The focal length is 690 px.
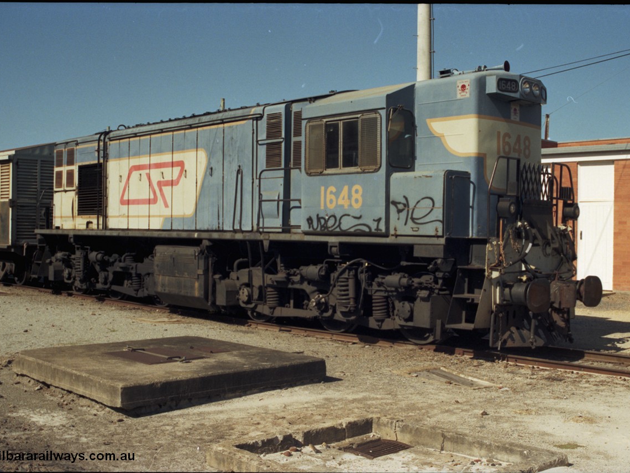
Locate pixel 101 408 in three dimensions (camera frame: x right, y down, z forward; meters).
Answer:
(-2.13, 1.71, 6.91)

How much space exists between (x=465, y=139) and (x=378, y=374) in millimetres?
3691

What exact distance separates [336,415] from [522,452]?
201 centimetres

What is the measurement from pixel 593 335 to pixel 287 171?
6.28m

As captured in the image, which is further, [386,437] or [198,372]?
[198,372]

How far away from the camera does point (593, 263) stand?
2009cm

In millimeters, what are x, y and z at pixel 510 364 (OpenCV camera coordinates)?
(2777, 1809, 9716)

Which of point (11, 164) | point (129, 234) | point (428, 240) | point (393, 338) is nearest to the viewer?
point (428, 240)

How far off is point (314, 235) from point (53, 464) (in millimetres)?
6585

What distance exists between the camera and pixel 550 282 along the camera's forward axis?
999 centimetres

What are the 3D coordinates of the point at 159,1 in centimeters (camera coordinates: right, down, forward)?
(-101, -152, 450)

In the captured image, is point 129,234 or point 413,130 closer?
point 413,130

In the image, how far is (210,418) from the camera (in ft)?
21.7

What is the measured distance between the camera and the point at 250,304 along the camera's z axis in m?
13.2

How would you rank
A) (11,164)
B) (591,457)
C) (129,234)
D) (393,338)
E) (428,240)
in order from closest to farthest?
(591,457) → (428,240) → (393,338) → (129,234) → (11,164)

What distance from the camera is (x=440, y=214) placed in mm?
9625

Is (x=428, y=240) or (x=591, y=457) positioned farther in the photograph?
(x=428, y=240)

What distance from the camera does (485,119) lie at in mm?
10034

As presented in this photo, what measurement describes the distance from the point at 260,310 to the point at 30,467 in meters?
7.97

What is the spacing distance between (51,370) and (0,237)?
15179 millimetres

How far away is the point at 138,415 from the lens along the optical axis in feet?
22.0

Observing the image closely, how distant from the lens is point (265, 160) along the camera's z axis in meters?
12.7

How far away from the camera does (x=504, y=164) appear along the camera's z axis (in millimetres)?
10355
